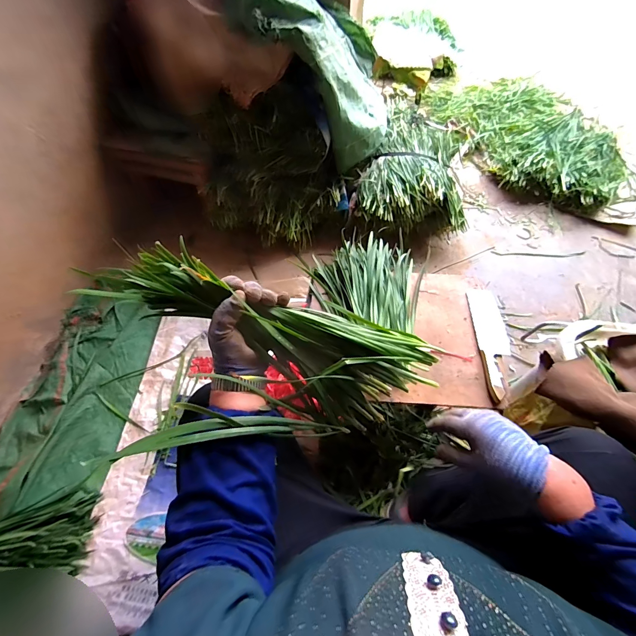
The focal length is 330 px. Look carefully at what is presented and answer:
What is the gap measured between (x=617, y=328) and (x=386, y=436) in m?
0.564

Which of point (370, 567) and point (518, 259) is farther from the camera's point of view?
point (518, 259)

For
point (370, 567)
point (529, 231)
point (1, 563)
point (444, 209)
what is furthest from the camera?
point (529, 231)

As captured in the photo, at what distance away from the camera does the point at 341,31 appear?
1.123 metres

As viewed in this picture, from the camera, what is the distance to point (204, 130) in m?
0.990

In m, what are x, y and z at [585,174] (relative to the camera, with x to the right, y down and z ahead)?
(1.059, -0.571, 1.292)

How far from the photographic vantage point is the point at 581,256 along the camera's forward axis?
4.105 ft

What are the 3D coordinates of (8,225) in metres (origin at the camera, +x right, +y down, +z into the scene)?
(-0.817, -0.243, 0.861)

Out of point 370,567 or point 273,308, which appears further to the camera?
point 273,308

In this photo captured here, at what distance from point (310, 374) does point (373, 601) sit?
9.64 inches

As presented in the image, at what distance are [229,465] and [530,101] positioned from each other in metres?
2.134

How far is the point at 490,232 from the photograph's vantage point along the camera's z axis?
1.292 meters

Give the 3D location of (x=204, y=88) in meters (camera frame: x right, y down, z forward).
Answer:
(-0.330, -0.666, 0.944)

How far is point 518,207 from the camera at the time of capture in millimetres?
1346

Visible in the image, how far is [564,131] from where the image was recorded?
4.603 ft

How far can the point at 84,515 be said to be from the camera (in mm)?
815

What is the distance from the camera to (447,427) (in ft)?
1.452

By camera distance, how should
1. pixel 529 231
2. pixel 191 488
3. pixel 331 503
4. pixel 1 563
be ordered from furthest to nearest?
1. pixel 529 231
2. pixel 1 563
3. pixel 331 503
4. pixel 191 488

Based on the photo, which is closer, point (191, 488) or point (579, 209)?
point (191, 488)

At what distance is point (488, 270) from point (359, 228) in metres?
0.496

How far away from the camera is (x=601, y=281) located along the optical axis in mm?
1188

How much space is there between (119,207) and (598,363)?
1.441 metres

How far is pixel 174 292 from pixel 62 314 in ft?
3.087
